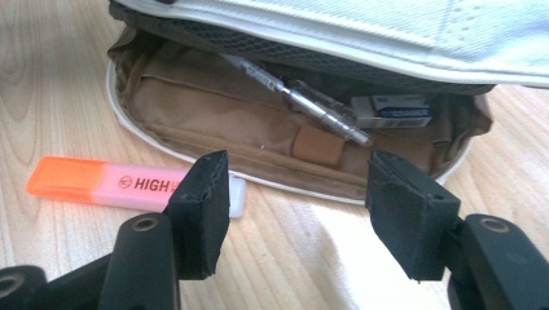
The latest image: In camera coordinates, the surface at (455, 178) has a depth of 16 centimeters.
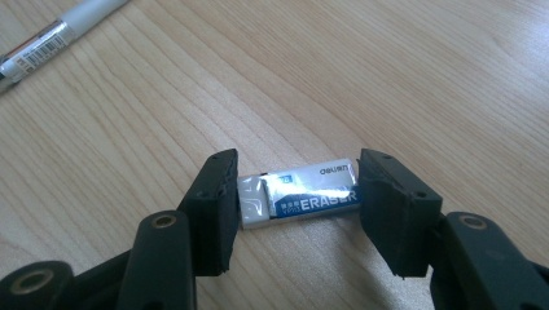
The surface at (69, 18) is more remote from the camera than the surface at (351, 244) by 4 centimeters.
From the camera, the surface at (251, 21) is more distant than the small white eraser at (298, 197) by 7 centimeters.
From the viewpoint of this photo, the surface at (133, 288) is 5 centimeters away.
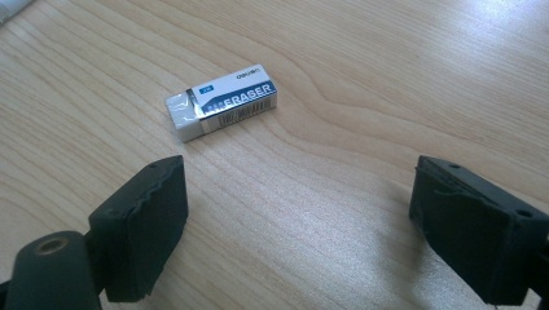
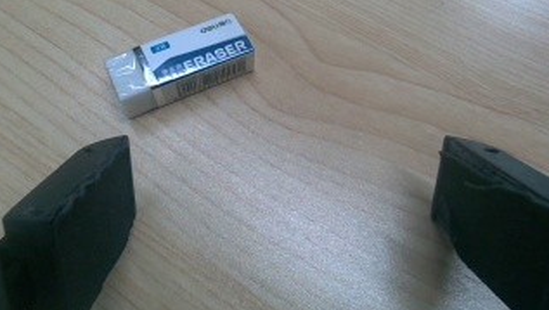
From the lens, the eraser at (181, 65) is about 11 centimeters away.
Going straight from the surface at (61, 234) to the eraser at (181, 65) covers 7 centimeters.
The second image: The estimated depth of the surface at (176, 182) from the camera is 11 centimeters.
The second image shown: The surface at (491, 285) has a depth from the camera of 5 centimeters.
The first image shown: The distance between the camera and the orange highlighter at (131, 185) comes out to 15 centimeters.
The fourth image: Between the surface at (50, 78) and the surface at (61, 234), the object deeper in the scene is the surface at (50, 78).
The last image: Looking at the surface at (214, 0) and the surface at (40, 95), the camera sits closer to the surface at (40, 95).
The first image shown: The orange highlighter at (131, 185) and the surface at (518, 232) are 16 centimeters apart.
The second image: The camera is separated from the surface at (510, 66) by 14 centimeters.
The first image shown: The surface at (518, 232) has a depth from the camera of 6 centimeters.
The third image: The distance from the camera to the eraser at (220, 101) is 12 centimeters.
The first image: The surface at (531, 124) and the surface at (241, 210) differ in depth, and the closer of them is the surface at (241, 210).
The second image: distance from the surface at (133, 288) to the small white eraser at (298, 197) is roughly 5 centimeters
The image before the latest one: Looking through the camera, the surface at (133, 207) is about 6 centimeters away.
